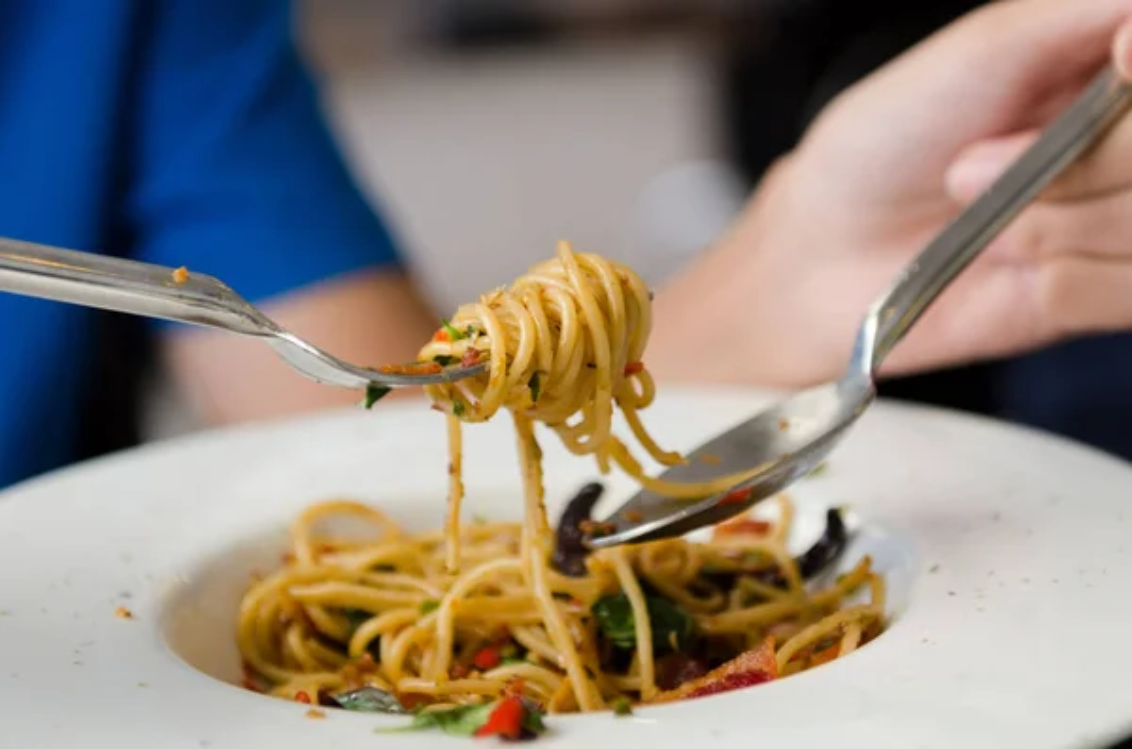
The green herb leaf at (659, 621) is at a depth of 40.4 cm.
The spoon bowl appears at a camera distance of 42.1 cm.
